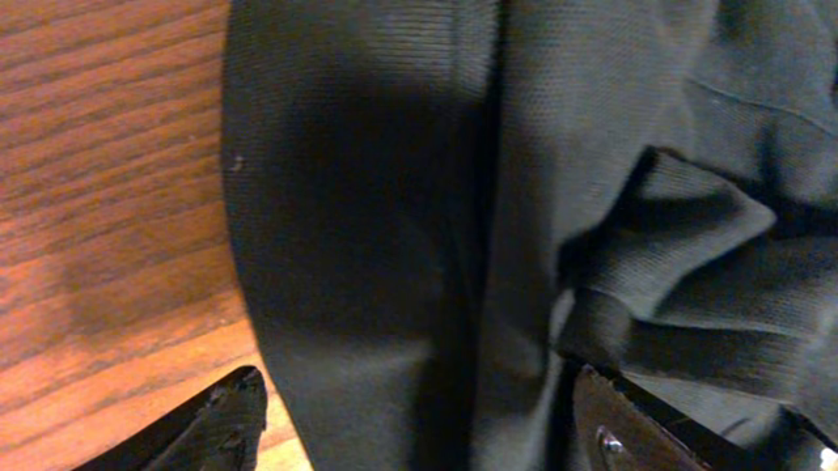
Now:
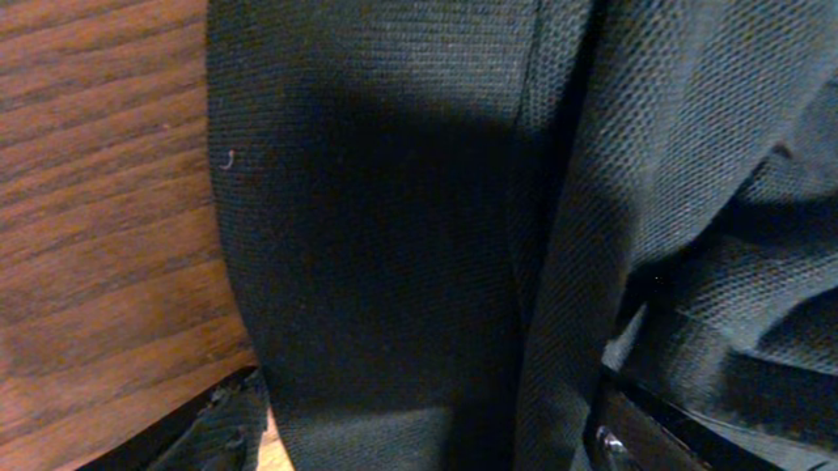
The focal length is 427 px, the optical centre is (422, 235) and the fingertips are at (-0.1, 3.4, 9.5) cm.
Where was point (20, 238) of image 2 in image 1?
[80, 224]
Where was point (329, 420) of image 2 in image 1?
[318, 372]
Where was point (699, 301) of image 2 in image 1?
[606, 279]
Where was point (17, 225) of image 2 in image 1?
[78, 214]
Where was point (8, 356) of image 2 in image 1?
[68, 317]
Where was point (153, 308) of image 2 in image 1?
[180, 280]
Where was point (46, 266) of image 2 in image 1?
[99, 246]
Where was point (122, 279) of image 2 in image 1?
[156, 257]
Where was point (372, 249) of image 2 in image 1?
[350, 232]
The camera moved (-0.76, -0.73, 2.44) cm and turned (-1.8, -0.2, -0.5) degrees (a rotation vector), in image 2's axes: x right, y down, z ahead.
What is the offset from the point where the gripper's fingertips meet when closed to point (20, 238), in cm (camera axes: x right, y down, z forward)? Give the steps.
Same point in image 1: (80, 224)
Lens distortion: small
With the camera's turn undone = (80, 224) rotated by (1.8, 0.2, 0.5) degrees = (82, 208)
Disparity in x = 82 - 20 = 62 px
Pixels from centre = 82 - 422 = -340 px
Depth = (focal length × move right - pixels from centre × move ahead) / disparity = (427 × (-0.76) - (-340) × 2.44) / 62 = (-324.52 - (-829.6)) / 62 = 505.08 / 62 = 8.1 cm
Right of the camera = (x - centre x) × depth / focal length = (20 - 422) × 8.1 / 427 = -7.6 cm
Down from the camera = (y - centre y) × depth / focal length = (238 - 235) × 8.1 / 427 = 0.1 cm
Offset = (right, down, depth) - fingertips = (-7.6, 0.1, 8.1) - (-0.1, 3.4, 9.5) = (-7.5, -3.3, -1.4) cm
Would closing now pinch that exact spot? no
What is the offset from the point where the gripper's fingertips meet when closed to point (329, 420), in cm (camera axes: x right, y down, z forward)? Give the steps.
Same point in image 1: (318, 372)
Lens distortion: small
With the camera's turn undone = (318, 372) rotated by (1.8, 0.2, 0.5) degrees = (319, 356)
Disparity in y = 356 - 420 = -64 px
Pixels from centre = 356 - 235 = 121 px
Depth = (focal length × move down - pixels from centre × move ahead) / disparity = (427 × (-0.73) - 121 × 2.44) / (-64) = (-311.71 - 295.24) / (-64) = -606.95 / (-64) = 9.5 cm
Right of the camera = (x - centre x) × depth / focal length = (329 - 422) × 9.5 / 427 = -2.1 cm
Down from the camera = (y - centre y) × depth / focal length = (420 - 235) × 9.5 / 427 = 4.1 cm
Offset = (right, down, depth) - fingertips = (-2.1, 4.1, 9.5) - (-0.1, 3.4, 9.5) = (-2.0, 0.7, 0.0) cm
Would closing now pinch that exact spot? yes
